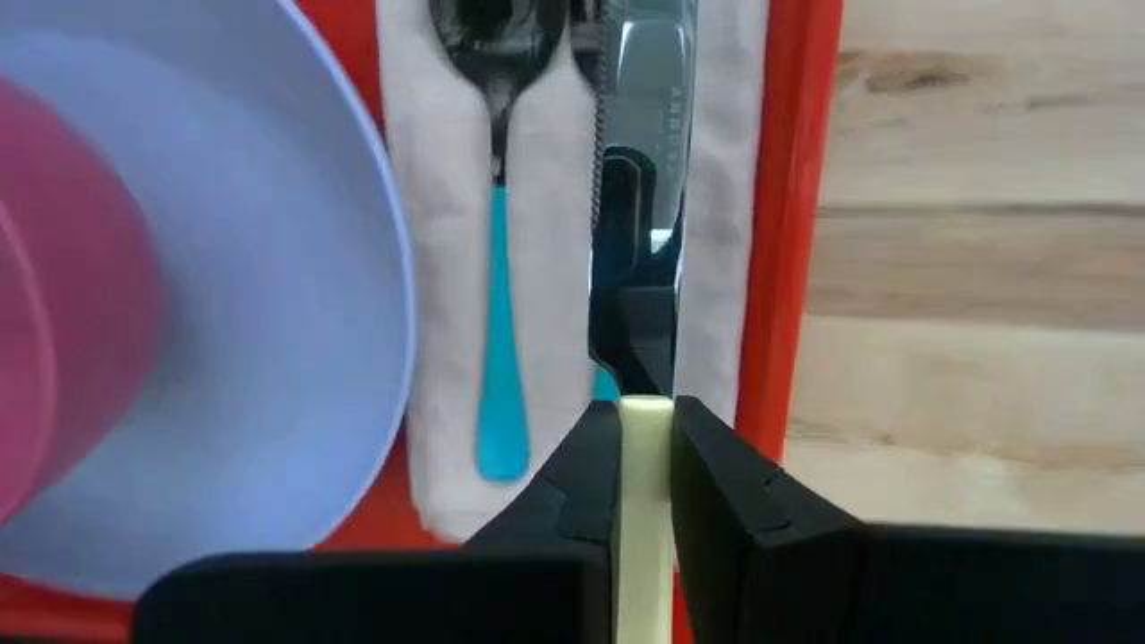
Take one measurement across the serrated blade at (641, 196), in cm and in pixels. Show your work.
Real span ~ 1.5 cm
Edges: (595, 194), (684, 198)
Apparent span = sqrt((684 - 595)**2 + (198 - 194)**2) = 89 px
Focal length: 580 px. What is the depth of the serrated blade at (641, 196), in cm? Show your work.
Depth = focal length * real span / apparent span = 580 * 1.5 / 89 = 9.8 cm
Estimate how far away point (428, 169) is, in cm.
19.6
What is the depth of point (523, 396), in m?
0.22
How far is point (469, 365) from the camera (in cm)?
21.6
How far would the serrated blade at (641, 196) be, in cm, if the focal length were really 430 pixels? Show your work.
Depth = focal length * real span / apparent span = 430 * 1.5 / 89 = 7.2 cm
